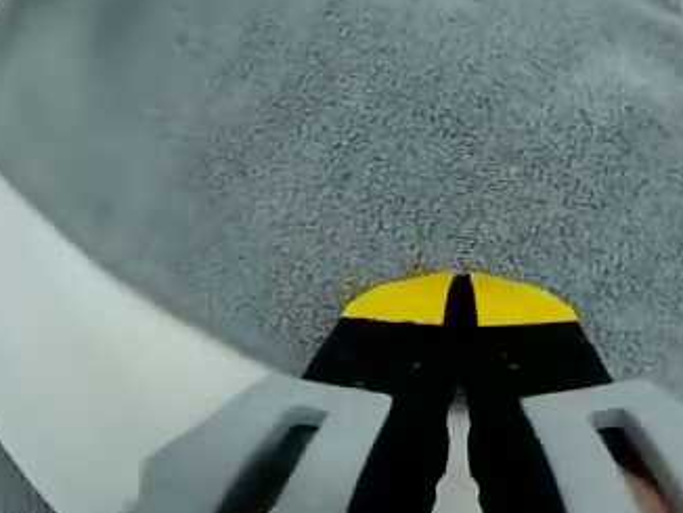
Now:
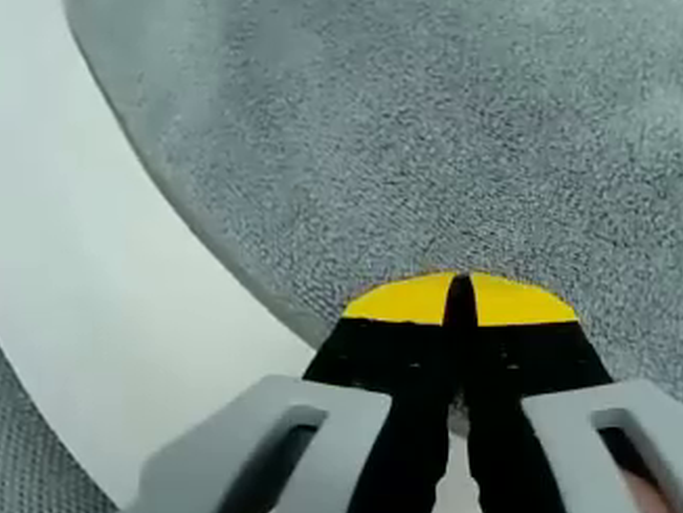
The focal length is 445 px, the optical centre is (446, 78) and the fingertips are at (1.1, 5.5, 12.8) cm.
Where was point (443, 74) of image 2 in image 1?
[381, 89]
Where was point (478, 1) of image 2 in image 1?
[396, 6]
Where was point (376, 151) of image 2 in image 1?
[336, 184]
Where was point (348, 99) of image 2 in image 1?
[293, 137]
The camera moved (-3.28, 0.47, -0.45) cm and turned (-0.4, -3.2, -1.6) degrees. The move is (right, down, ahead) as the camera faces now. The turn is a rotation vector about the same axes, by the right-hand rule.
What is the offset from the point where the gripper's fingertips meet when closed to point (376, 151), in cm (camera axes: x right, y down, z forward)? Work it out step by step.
Match in image 1: (336, 184)
Lens distortion: too large to triangulate
Depth ~ 14.3 cm
Right of the camera = (x - centre x) * depth / focal length = (376 - 446) * 14.3 / 445 = -2.2 cm
Down from the camera = (y - centre y) * depth / focal length = (151 - 78) * 14.3 / 445 = 2.3 cm
From the fingertips = (right, down, depth) - fingertips = (-2.2, 2.3, 14.3) - (1.1, 5.5, 12.8) = (-3.3, -3.2, 1.5) cm
Would closing now pinch that exact spot? no
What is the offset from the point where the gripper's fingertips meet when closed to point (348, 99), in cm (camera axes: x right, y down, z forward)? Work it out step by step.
Match in image 1: (293, 137)
Lens distortion: too large to triangulate
Depth ~ 15.3 cm
Right of the camera = (x - centre x) * depth / focal length = (348 - 446) * 15.3 / 445 = -3.4 cm
Down from the camera = (y - centre y) * depth / focal length = (99 - 78) * 15.3 / 445 = 0.7 cm
From the fingertips = (right, down, depth) - fingertips = (-3.4, 0.7, 15.3) - (1.1, 5.5, 12.8) = (-4.5, -4.8, 2.5) cm
Would closing now pinch that exact spot? no
